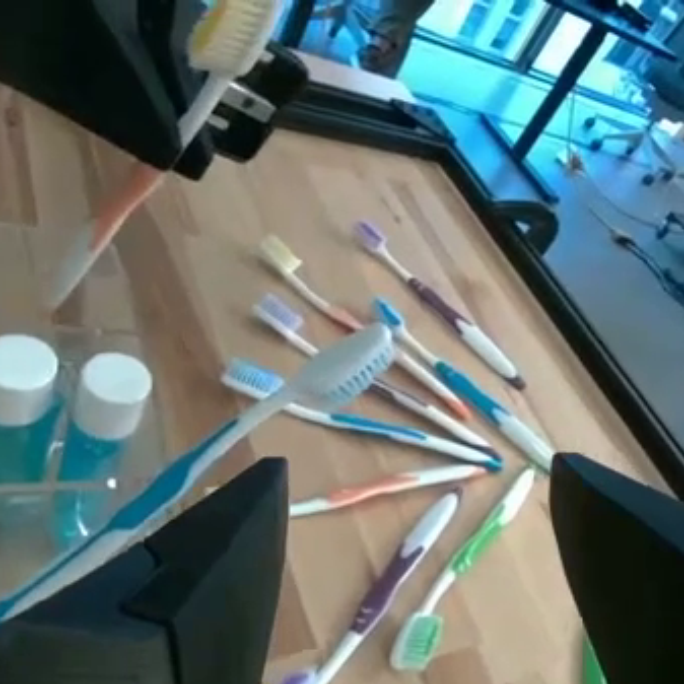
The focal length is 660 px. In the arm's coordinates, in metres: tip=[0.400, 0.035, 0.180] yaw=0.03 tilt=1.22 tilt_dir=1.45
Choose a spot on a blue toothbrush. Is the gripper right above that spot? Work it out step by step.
Blue toothbrush: pixel (238, 425)
Spot straight below the gripper: below the picture
Gap right in the picture ≈ -0.024 m
Gap up in the picture ≈ 0.070 m
Picture right, in the arm's axes = (cos(yaw), sin(yaw)) = (cos(0.03), sin(0.03)) = (1.000, 0.030)
Picture up, in the arm's axes = (-sin(yaw), cos(yaw)) = (-0.030, 1.000)
Move = gap right × picture right + gap up × picture up = -0.024 × (1.000, 0.030) + 0.070 × (-0.030, 1.000) = (-0.026, 0.069) m
New position = tip + move = (0.400, 0.035) + (-0.026, 0.069) = (0.374, 0.104) m
Length of the move = √((-0.026)² + 0.069²) = 0.074 m
Lined up (within 0.02 m)? 0.074 ≥ 0.02, so no
